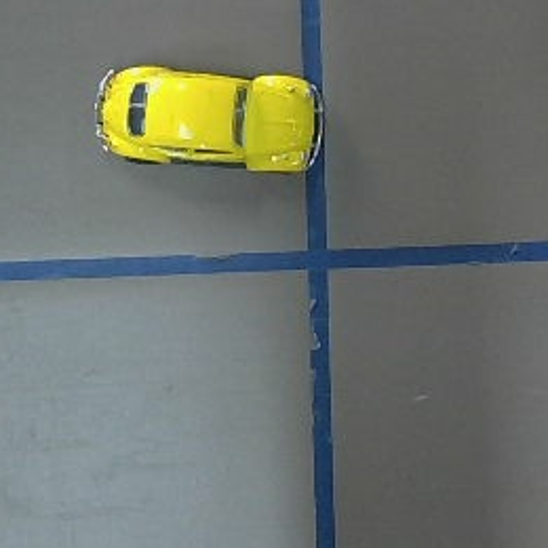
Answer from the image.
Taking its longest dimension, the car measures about 11.3 cm.
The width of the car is 4.2 cm.
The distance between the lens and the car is 46.3 cm.
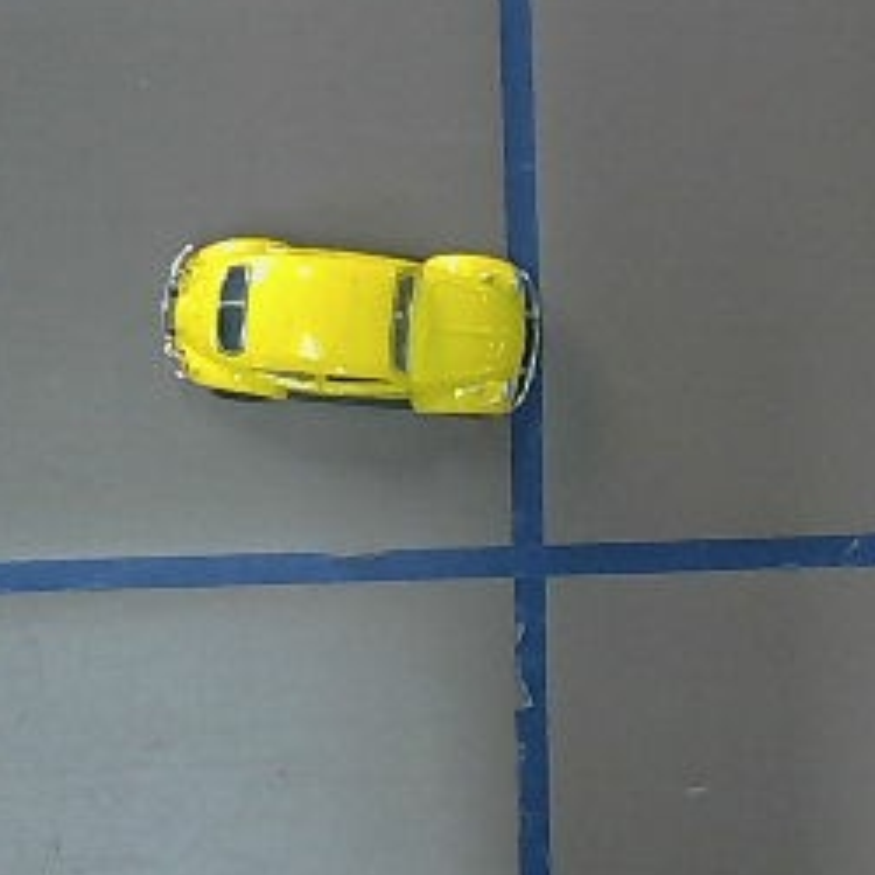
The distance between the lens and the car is 46.5 cm.
